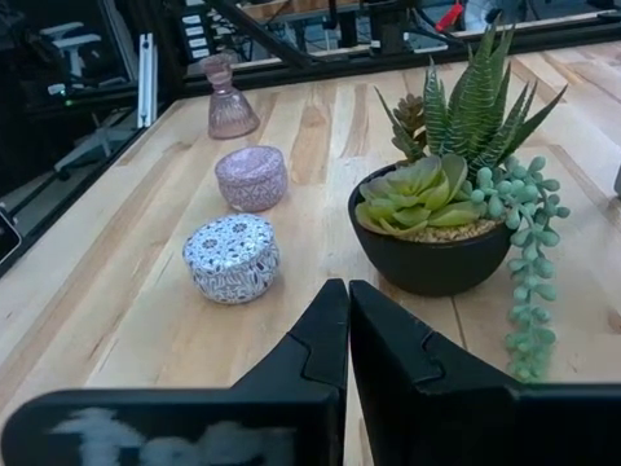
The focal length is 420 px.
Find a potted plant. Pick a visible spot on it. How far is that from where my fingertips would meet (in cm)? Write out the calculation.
Where the fingertips would meet: at (356, 303), depth ≈ 10.9 cm
Potted plant: at (456, 202), depth ≈ 22.7 cm
Forward = object depth - fingertip depth = 22.7 - 10.9 = 11.8 cm
Right of the fingertips ≈ 6.5 cm
Down from the fingertips ≈ -3.4 cm
Total distance = √(forward² + right² + down²) = √(11.8² + 6.5² + (-3.4)²) = 13.9 cm
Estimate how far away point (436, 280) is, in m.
0.236
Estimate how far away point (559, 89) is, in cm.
49.3
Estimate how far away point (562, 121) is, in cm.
42.9
